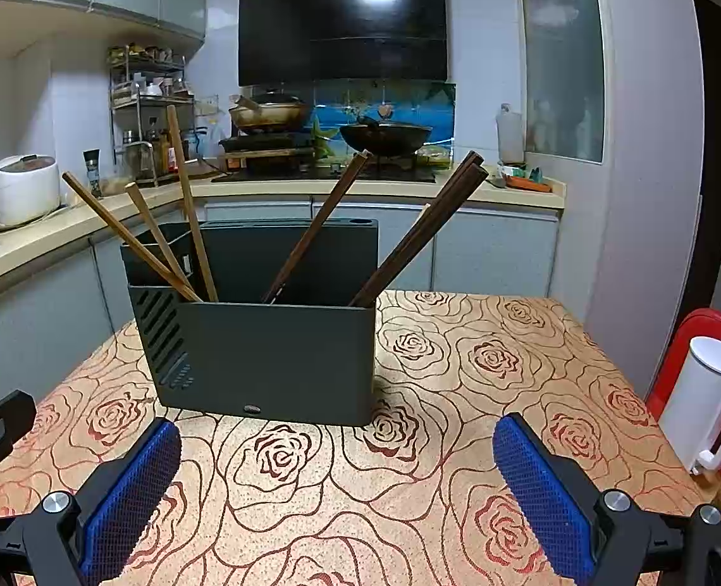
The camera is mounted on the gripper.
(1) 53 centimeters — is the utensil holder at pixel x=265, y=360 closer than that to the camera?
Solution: yes
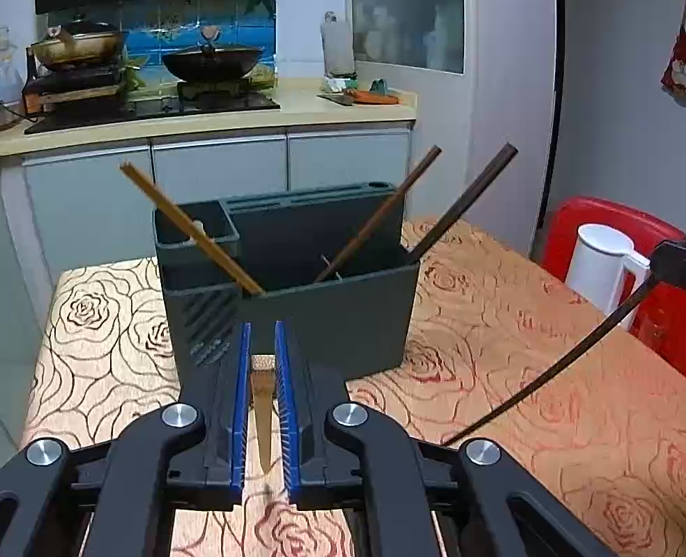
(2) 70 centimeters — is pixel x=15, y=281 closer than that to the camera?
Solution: no
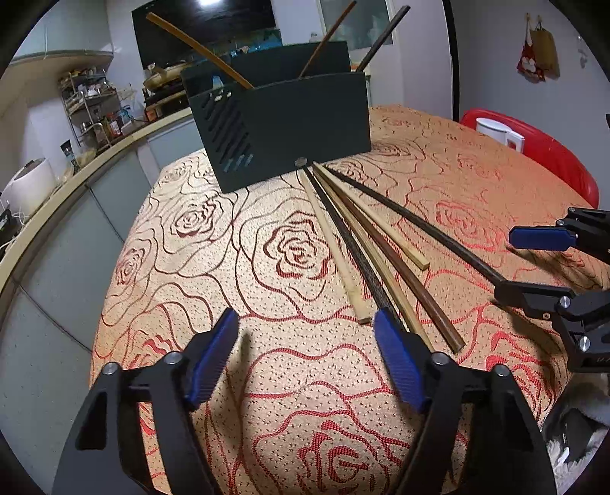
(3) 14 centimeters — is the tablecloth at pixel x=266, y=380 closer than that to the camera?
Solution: yes
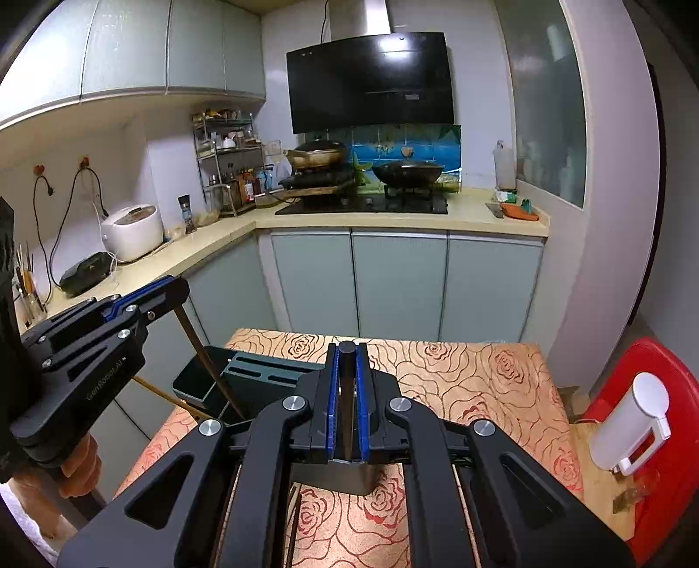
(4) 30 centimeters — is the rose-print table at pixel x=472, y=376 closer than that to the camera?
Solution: no
